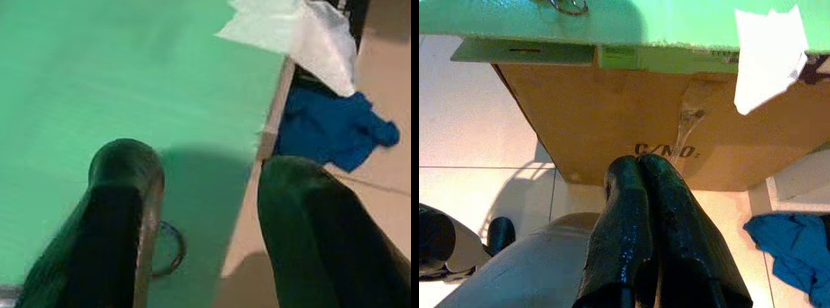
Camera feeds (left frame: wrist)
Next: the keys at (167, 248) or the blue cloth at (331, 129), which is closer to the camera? keys
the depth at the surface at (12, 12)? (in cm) 24.4
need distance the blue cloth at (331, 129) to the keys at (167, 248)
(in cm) 73.8
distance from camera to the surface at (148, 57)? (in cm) 22.6
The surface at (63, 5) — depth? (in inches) 9.7
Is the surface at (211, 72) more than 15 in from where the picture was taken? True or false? False.
